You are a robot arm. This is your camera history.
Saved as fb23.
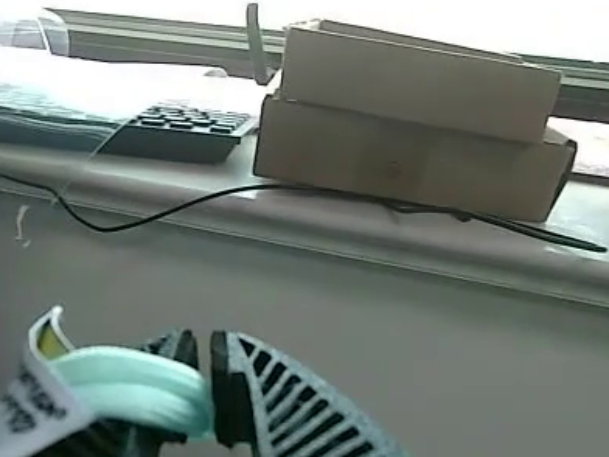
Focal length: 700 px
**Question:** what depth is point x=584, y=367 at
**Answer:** 43.1 centimeters

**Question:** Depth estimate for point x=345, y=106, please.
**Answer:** 41.7 centimeters

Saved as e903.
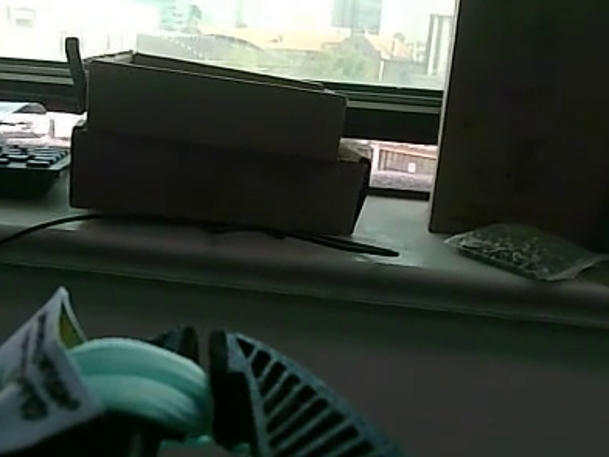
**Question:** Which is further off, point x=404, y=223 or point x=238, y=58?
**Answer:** Point x=238, y=58

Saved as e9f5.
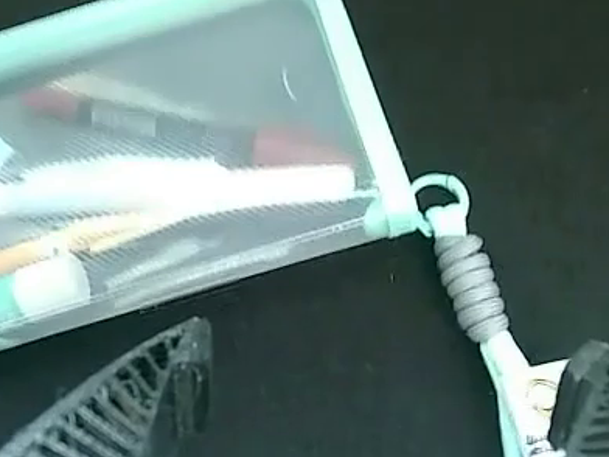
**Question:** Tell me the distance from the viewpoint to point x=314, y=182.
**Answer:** 26.7 centimeters

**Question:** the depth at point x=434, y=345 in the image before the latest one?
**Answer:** 46.4 centimeters

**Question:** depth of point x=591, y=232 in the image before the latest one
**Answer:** 50.4 centimeters

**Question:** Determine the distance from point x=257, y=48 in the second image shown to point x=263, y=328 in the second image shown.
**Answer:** 47.7 centimeters

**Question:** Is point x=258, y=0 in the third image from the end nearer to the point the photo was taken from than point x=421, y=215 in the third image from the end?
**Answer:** No

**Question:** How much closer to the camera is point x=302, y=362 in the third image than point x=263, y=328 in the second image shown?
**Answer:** 19.9 centimeters

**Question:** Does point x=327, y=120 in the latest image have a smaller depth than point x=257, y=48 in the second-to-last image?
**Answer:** Yes

